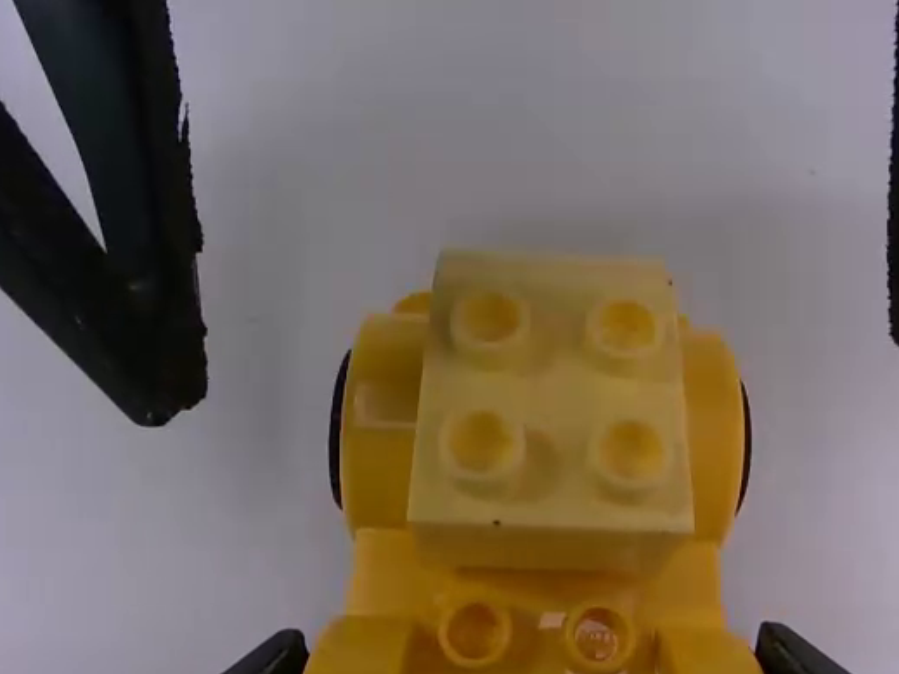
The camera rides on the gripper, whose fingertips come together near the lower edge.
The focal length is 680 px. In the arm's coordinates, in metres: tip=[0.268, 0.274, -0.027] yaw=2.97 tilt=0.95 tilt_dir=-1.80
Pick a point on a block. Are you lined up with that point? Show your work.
Block: pixel (551, 428)
Where the gripper would land, going straight down: (533, 667)
Error right in the image ≈ 0.000 m
Error up in the image ≈ 0.022 m
Image right, in the arm's axes = (cos(yaw), sin(yaw)) = (cos(2.97), sin(2.97)) = (-0.985, 0.171)
Image up, in the arm's axes = (-sin(yaw), cos(yaw)) = (-0.171, -0.985)
Move = error right * image right + error up * image up = 0.000 * (-0.985, 0.171) + 0.022 * (-0.171, -0.985) = (-0.004, -0.022) m
New position = tip + move = (0.268, 0.274) + (-0.004, -0.022) = (0.264, 0.252) m
Distance to move = sqrt((-0.004)^2 + (-0.022)^2) = 0.022 m
Lined up (within 0.02 m)? 0.022 >= 0.02, so no
